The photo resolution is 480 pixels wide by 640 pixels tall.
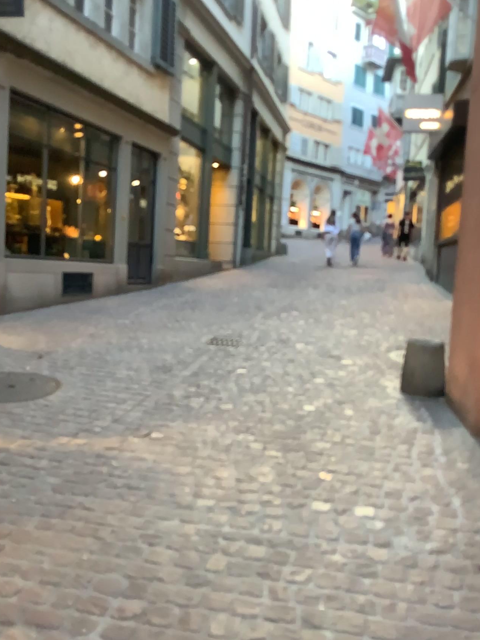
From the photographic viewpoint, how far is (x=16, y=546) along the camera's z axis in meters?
2.32

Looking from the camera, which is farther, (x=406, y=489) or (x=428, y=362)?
(x=428, y=362)

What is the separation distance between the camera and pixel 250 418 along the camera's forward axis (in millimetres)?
3796

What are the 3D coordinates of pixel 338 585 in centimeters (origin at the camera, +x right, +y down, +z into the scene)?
(34, 92, 210)

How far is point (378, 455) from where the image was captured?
127 inches

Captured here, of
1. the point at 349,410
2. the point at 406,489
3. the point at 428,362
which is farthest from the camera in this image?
the point at 428,362

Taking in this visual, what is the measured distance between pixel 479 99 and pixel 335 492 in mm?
2656

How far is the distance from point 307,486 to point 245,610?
0.95 metres

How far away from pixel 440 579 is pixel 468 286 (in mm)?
2267

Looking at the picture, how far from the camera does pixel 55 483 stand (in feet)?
9.38

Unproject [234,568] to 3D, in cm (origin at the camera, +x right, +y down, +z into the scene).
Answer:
(-2, 90, 219)

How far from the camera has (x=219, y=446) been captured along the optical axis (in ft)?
11.0

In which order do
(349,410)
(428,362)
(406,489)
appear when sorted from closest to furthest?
(406,489) < (349,410) < (428,362)

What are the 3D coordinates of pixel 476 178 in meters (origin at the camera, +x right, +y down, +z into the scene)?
(1.55, -0.92, 3.82)

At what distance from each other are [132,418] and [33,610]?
1.84 m

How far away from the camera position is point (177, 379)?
4639 mm

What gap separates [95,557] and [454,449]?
6.73 feet

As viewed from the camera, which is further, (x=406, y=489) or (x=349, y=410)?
(x=349, y=410)

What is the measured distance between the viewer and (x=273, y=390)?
4.38 metres

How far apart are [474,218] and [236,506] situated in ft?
8.07

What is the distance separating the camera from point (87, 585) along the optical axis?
6.82 feet

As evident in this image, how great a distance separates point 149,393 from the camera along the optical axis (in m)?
4.28
